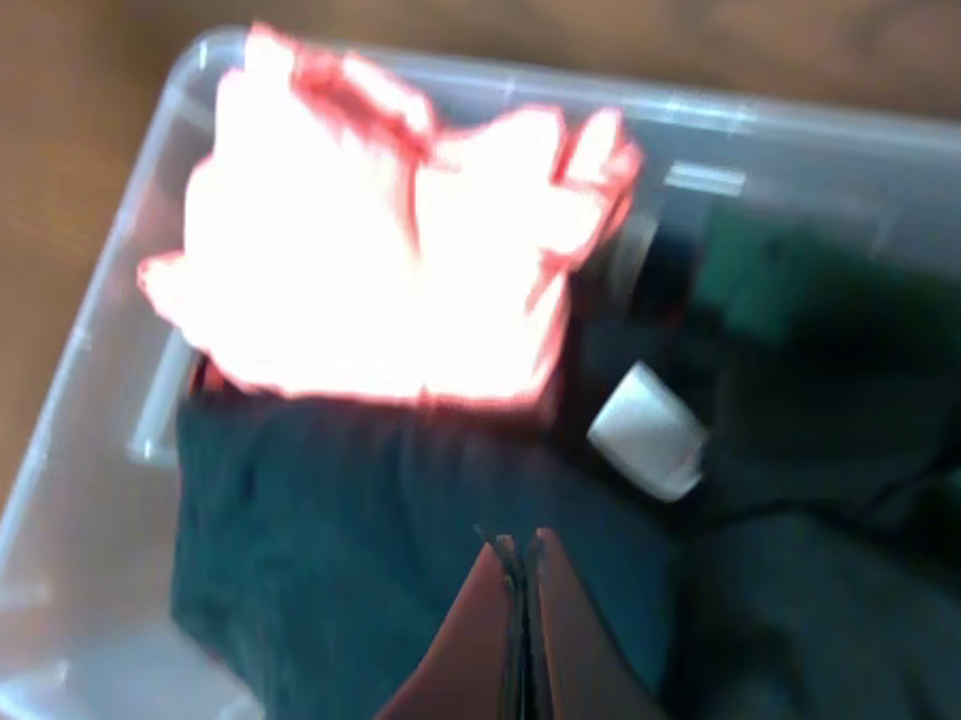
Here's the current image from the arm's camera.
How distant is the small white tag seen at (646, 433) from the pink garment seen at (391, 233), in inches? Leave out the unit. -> 4.1
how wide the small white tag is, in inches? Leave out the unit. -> 1.3
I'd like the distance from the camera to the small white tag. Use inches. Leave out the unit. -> 7.8
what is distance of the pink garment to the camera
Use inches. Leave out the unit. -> 8.9
